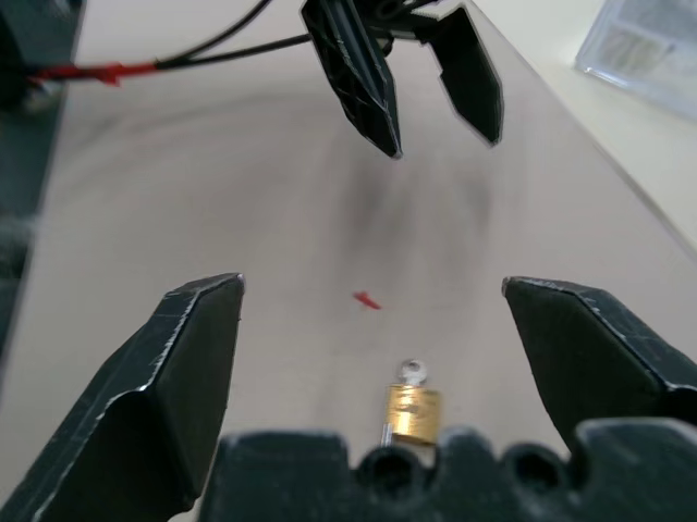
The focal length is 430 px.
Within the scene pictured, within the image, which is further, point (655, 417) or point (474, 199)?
point (474, 199)

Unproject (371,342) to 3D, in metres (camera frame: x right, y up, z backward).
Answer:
(0.013, -0.038, -0.203)

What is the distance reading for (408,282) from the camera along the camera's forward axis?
22.7 centimetres

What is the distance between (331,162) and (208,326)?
0.699ft

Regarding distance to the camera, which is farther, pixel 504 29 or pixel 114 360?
pixel 504 29

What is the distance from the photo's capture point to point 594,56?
387 millimetres

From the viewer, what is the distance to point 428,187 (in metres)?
0.272

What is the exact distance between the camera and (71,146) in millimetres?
260

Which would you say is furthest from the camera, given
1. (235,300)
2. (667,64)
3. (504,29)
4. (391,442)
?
(504,29)

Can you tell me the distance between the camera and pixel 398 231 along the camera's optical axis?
0.249m

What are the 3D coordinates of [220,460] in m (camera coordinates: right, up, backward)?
(-0.014, -0.023, -0.049)

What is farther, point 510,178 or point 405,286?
point 510,178

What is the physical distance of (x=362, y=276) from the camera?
0.226 m

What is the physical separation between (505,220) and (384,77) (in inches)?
5.22

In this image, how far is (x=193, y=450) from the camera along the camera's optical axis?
0.220 ft

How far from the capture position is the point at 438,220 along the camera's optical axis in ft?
0.840

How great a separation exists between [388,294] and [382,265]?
1.8cm

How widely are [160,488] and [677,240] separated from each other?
321mm

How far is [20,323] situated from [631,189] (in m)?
0.371

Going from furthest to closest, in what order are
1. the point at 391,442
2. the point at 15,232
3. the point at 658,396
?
the point at 15,232 → the point at 391,442 → the point at 658,396

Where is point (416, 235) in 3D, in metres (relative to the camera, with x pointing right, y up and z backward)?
(0.042, 0.015, -0.248)

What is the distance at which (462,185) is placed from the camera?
10.89 inches

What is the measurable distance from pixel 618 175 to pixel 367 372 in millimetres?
247
